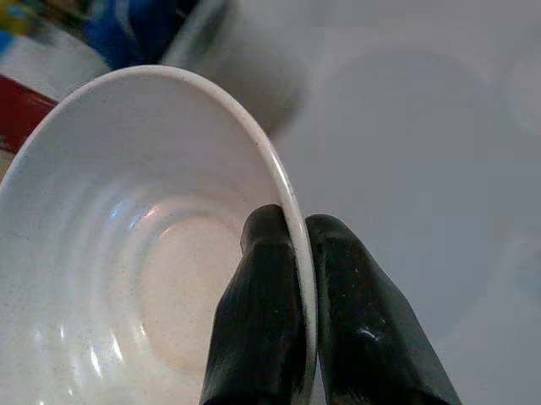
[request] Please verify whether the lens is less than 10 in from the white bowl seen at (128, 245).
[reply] yes
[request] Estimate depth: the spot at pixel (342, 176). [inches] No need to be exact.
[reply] 8 in
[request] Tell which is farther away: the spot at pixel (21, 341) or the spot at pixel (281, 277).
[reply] the spot at pixel (21, 341)
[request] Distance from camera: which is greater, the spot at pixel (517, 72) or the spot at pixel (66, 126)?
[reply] the spot at pixel (517, 72)
